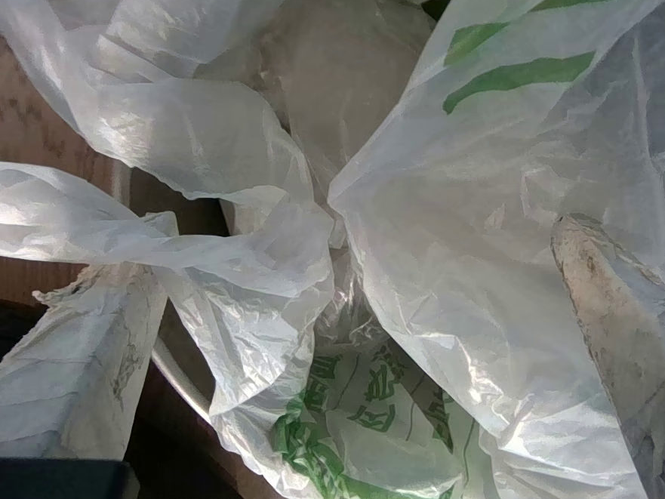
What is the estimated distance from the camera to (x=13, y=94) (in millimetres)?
418

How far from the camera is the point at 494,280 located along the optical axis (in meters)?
0.134

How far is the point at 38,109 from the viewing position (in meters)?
0.424

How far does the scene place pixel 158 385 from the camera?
529mm

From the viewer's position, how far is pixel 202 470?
50.3cm

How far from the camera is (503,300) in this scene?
0.133 meters

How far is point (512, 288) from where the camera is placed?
133 millimetres
